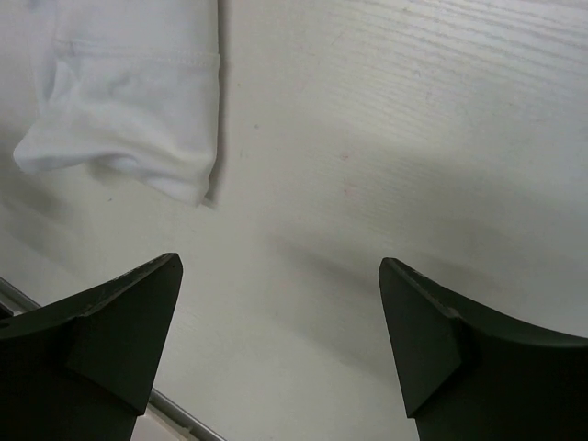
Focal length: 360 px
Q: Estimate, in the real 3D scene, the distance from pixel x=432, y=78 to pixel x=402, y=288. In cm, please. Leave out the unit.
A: 12.7
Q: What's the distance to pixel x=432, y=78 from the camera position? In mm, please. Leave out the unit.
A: 190
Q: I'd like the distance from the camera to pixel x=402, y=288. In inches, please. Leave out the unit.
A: 4.7
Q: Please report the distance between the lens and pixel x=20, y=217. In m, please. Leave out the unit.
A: 0.406
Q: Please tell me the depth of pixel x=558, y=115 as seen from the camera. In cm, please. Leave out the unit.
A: 17.1
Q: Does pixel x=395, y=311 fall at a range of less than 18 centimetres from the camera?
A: Yes.
